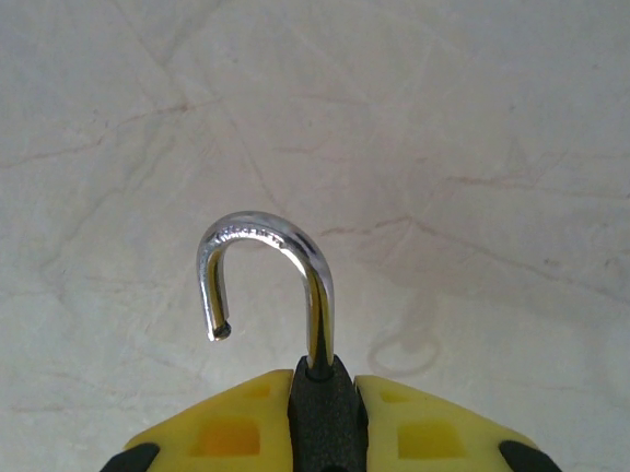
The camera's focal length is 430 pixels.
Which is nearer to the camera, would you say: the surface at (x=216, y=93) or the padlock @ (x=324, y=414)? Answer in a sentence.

Between the surface at (x=216, y=93) and the padlock @ (x=324, y=414), the one closer to the camera is the padlock @ (x=324, y=414).

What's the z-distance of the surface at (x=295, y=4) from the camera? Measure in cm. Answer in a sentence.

The camera is separated from the surface at (x=295, y=4) by 13.2 centimeters.

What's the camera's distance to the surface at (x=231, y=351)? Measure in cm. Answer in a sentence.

The range from the camera to the surface at (x=231, y=351) is 15.1 centimeters.

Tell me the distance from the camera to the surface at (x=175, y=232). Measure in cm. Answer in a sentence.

The surface at (x=175, y=232) lies at roughly 15.1 centimeters from the camera.

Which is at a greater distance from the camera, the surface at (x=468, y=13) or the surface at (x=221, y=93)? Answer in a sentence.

Ranking the surface at (x=468, y=13) and the surface at (x=221, y=93) by depth, the farther comes out as the surface at (x=221, y=93).

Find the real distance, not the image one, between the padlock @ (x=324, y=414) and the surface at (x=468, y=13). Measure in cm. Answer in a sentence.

The Euclidean distance from the padlock @ (x=324, y=414) to the surface at (x=468, y=13) measures 11.2 centimeters.

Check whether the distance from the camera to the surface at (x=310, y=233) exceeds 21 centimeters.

nope

